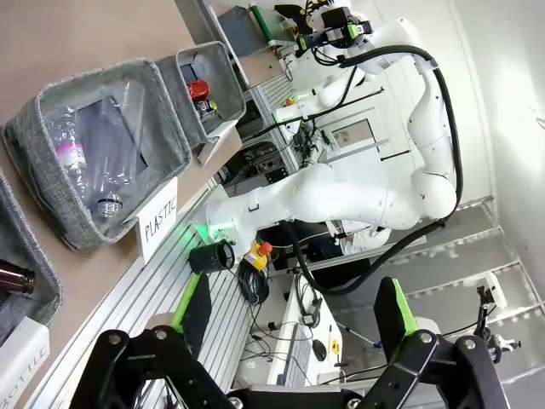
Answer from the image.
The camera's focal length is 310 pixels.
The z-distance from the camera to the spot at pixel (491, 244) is 2865 millimetres.
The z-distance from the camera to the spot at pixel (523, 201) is 2333 millimetres.
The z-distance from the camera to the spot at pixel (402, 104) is 2898 millimetres.
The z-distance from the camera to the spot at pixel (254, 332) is 1033 millimetres.
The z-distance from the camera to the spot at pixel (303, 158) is 2138 millimetres.
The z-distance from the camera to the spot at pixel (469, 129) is 2891 millimetres.
